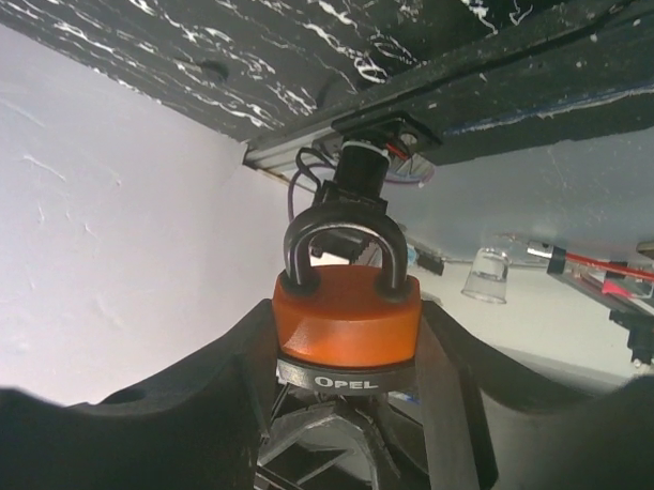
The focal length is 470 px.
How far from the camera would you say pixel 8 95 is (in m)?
0.659

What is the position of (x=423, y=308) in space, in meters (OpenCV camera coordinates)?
(0.027, 0.018, 0.130)

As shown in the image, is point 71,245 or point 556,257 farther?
point 556,257

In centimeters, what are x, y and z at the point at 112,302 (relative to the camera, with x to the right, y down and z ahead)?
(-32.8, 8.8, 73.2)

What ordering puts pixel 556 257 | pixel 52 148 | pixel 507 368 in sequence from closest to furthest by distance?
1. pixel 507 368
2. pixel 52 148
3. pixel 556 257

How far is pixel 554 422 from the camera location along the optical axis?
0.043 meters

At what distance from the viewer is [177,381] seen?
3.31 inches

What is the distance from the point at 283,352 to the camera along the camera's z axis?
0.141m

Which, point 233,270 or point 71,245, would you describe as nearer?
point 71,245

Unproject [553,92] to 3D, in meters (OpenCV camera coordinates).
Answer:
(0.187, -0.126, 0.370)

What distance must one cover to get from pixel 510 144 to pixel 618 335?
73.5cm

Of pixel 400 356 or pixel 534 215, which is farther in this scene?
pixel 534 215

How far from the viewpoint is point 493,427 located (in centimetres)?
6.2

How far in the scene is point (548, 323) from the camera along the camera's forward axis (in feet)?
3.556

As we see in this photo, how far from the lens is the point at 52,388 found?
69.4cm

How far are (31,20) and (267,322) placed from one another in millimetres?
615

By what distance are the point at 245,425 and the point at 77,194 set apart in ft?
2.326

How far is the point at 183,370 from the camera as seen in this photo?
90mm

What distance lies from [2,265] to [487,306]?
1042 millimetres

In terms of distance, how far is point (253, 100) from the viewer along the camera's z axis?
0.578 m

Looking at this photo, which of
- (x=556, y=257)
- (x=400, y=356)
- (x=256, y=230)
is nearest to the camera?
(x=400, y=356)

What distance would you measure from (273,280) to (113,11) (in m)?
0.509

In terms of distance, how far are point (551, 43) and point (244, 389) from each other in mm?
336
